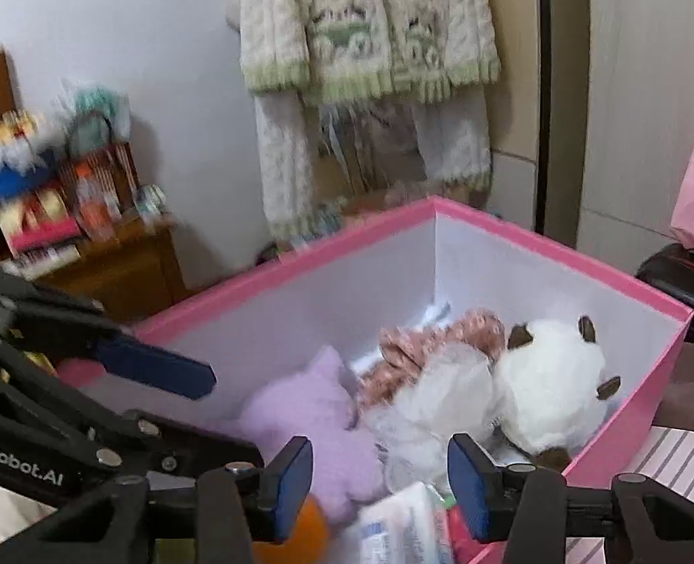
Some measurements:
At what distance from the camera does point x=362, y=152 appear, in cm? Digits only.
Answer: 155.9
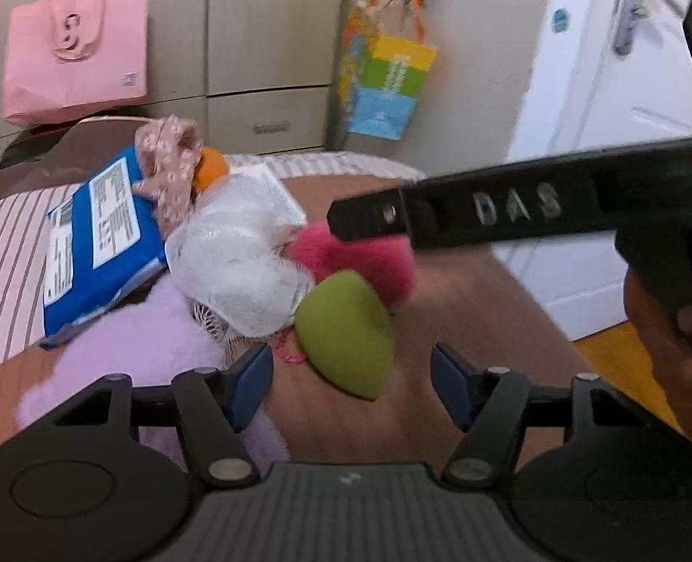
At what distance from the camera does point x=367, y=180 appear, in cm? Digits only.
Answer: 34.1
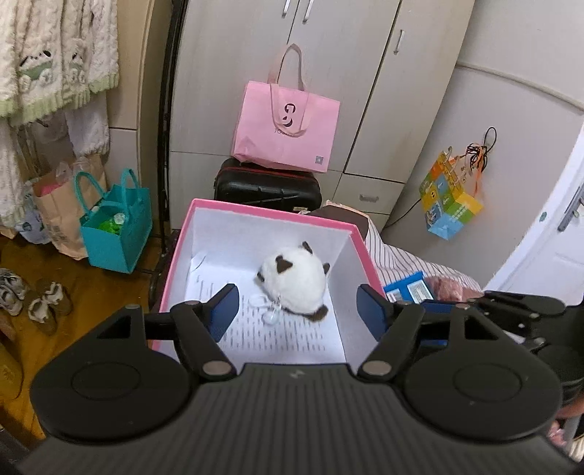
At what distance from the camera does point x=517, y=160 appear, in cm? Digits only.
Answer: 62.5
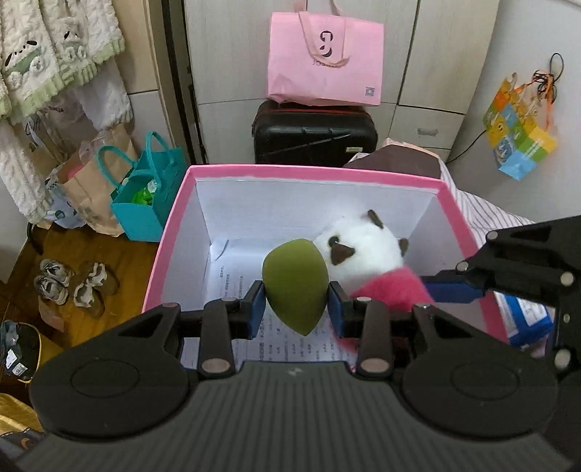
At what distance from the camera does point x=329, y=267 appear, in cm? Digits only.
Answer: 20.4
